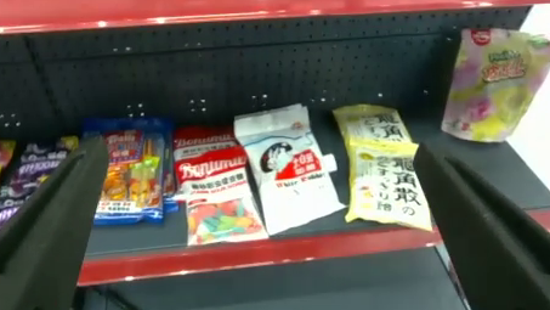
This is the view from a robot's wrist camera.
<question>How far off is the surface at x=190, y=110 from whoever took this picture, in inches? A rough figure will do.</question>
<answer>about 31 in</answer>
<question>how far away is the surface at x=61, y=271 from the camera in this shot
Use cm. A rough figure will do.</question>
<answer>about 8 cm</answer>
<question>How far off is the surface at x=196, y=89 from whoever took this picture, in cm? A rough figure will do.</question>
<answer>about 75 cm</answer>
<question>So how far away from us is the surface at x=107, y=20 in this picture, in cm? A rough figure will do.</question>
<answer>about 32 cm</answer>
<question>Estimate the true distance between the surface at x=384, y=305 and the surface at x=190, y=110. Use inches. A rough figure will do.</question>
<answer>about 26 in</answer>
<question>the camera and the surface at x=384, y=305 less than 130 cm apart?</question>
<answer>yes</answer>
